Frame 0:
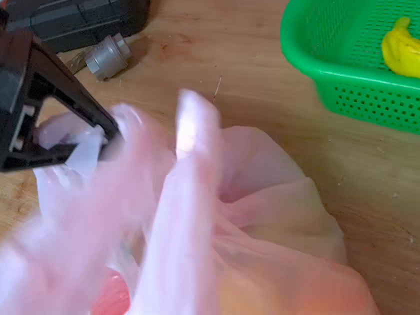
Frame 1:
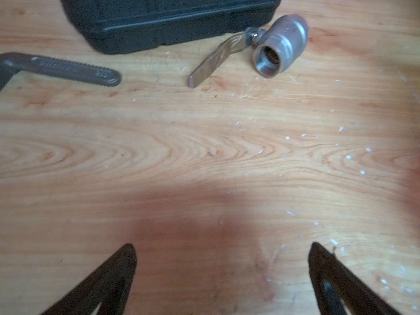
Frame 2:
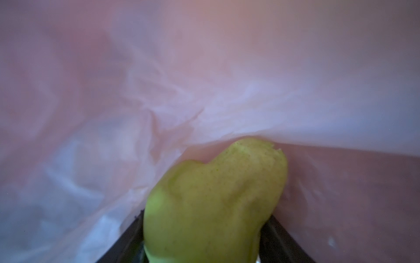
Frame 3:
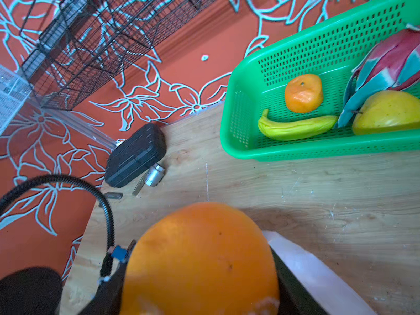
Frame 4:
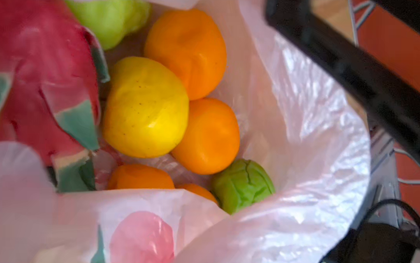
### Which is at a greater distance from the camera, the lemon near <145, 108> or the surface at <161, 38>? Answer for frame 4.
Farther: the surface at <161, 38>

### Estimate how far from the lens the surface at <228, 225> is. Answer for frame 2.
65mm, roughly.

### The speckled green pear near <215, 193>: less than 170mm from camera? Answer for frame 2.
Yes.

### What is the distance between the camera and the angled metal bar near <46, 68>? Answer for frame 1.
About 187mm.

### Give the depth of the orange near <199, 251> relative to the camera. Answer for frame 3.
The depth is 67mm.

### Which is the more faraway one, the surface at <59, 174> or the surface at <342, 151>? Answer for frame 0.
Looks like the surface at <342, 151>.

